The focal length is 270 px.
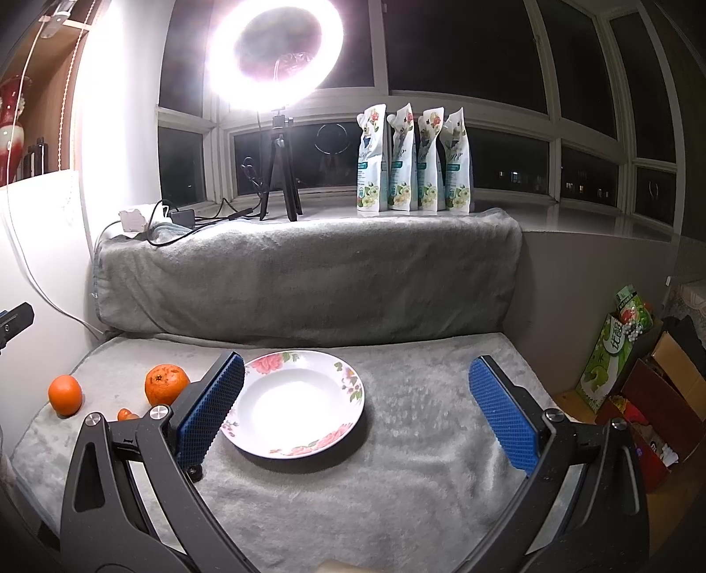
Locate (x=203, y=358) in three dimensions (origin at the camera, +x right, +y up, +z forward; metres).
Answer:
(-0.254, -0.136, 0.394)

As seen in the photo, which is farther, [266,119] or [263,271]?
[266,119]

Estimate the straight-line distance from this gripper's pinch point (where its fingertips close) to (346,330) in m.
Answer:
0.304

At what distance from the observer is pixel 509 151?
1.031 meters

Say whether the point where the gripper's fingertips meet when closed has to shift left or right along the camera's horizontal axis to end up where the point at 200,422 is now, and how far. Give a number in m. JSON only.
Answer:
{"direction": "left", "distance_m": 0.052}

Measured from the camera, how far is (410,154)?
48.8 centimetres

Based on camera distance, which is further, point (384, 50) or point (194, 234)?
point (384, 50)

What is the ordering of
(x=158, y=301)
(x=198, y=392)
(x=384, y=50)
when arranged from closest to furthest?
(x=198, y=392), (x=158, y=301), (x=384, y=50)

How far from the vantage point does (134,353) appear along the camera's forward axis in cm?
38.3

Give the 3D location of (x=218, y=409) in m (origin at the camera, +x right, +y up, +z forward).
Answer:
(-0.050, -0.049, 0.083)

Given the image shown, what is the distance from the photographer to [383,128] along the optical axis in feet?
1.509

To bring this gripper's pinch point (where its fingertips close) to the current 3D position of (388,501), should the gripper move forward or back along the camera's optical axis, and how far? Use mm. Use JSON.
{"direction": "forward", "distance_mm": 54}

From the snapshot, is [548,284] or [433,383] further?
[548,284]

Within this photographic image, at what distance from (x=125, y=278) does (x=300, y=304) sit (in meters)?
0.381

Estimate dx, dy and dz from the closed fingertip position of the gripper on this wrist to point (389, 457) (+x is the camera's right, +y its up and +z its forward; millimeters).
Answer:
(35, -148, 105)

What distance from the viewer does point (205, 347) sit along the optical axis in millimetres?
425

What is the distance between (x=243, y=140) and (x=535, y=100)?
4.697 ft

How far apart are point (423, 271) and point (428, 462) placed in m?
0.264

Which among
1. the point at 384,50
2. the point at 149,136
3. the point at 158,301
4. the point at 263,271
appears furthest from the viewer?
the point at 384,50

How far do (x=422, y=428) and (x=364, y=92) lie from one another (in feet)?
3.718

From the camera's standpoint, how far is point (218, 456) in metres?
0.226

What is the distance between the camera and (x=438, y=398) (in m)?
0.309

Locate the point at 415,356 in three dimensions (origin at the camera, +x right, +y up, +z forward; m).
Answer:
(0.093, -0.118, 0.393)

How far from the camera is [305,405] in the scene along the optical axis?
12.07 inches

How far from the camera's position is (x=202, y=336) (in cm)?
44.0

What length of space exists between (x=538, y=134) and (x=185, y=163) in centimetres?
159.3
